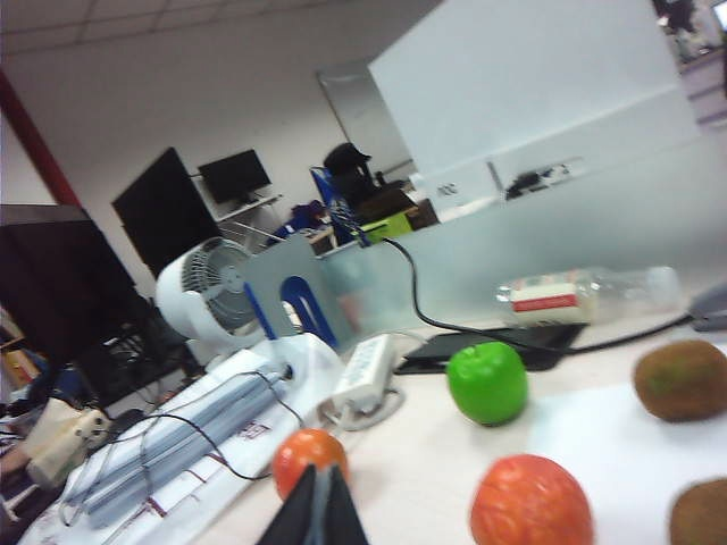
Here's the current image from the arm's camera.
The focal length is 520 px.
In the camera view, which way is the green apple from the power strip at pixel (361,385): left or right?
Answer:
Right
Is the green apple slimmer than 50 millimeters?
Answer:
No
